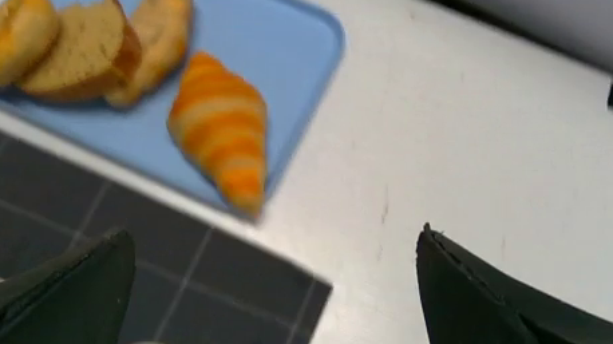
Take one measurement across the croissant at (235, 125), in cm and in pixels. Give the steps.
Actual size ≈ 7.3 cm
Opposite edges: (194, 163), (263, 101)
Size in the image = √((263 − 194)² + (163 − 101)²) = 93 px
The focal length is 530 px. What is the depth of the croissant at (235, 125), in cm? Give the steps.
Distance = focal length × actual size / size in the image = 530 × 7.3 / 93 = 41.6 cm
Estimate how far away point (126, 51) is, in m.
0.41
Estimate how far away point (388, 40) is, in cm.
49.1
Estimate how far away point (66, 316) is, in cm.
10.6
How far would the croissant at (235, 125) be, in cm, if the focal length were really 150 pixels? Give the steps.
Distance = focal length × actual size / size in the image = 150 × 7.3 / 93 = 11.8 cm
